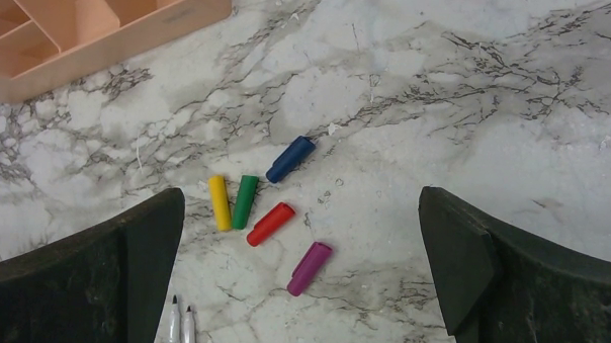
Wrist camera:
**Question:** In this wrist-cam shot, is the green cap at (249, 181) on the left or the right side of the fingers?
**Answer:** Left, judging by the image.

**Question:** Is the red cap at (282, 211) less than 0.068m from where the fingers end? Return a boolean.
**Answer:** false

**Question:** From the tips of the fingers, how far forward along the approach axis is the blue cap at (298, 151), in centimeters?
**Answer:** Close to 9.0cm.

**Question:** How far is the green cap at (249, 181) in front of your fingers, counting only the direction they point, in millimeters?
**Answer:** Approx. 85mm.

